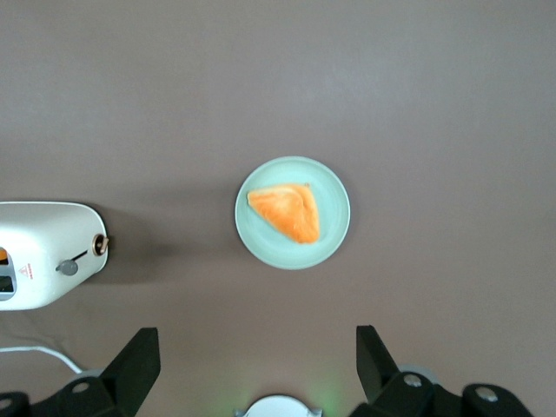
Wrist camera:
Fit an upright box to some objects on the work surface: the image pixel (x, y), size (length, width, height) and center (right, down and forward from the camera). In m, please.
light green plate: [268, 245], [0.198, 0.196, 0.018], [0.026, 0.010, 0.595] m

